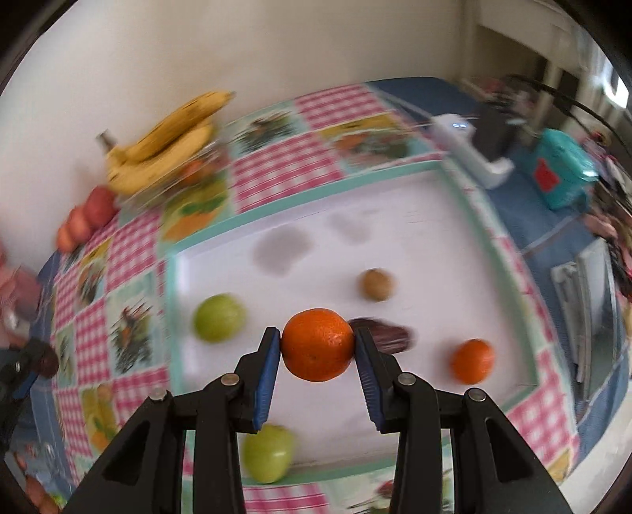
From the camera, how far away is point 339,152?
0.860 ft

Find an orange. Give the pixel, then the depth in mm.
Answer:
(318, 345), 106 mm

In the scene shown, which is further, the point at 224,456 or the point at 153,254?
the point at 153,254

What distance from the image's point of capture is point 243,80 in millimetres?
295

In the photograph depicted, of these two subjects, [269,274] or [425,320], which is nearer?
[425,320]

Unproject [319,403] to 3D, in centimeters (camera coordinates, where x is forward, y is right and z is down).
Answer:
(17.0, 0.4, 10.3)

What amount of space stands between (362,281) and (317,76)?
375 mm

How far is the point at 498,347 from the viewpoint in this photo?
0.16m

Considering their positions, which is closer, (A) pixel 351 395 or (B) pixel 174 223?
(A) pixel 351 395

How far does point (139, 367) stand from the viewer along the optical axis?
21.0 centimetres

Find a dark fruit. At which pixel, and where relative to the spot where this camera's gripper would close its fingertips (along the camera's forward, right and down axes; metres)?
(389,336), offset (0.028, 0.050, 0.008)

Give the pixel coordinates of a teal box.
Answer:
(561, 174)

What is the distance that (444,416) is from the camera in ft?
0.20

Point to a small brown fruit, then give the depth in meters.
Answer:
[377, 284], 0.173 meters

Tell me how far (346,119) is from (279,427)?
37.1 cm

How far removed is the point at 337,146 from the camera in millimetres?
270

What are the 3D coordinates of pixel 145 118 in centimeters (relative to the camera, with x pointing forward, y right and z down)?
(27.9, -29.4, -26.5)

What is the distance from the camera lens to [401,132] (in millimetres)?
267

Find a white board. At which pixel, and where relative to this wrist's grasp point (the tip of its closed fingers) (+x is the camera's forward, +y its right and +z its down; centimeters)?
(395,245), offset (7.6, 7.0, -5.9)

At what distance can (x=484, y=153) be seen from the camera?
0.20 m

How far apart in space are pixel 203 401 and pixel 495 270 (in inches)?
8.62

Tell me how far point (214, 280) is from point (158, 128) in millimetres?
228
